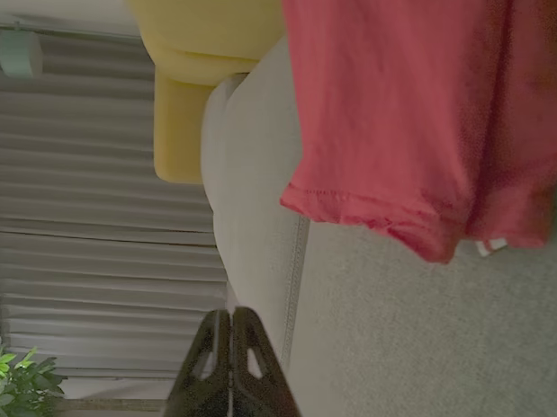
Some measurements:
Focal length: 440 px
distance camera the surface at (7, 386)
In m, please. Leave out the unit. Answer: 2.86
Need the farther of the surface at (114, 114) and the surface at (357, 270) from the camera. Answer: surface at (114, 114)
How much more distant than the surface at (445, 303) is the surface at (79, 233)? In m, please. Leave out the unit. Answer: 3.38
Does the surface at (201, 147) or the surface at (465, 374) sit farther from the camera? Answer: surface at (201, 147)
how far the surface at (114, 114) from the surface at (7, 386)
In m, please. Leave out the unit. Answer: 2.21
